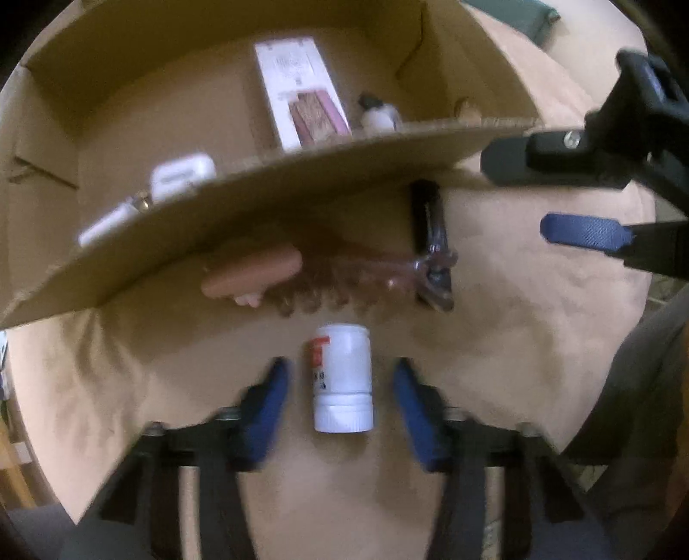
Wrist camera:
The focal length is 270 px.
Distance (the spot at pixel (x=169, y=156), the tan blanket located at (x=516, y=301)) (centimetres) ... 24.4
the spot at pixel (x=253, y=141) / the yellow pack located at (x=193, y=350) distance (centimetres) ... Not in view.
